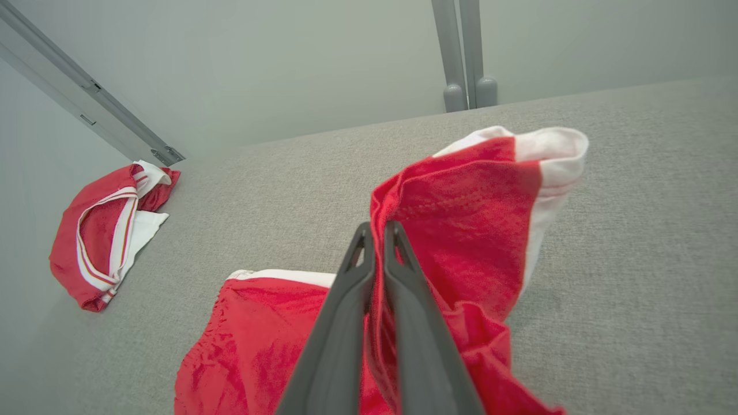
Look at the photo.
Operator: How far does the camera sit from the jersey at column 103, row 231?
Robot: About 39.9 centimetres.
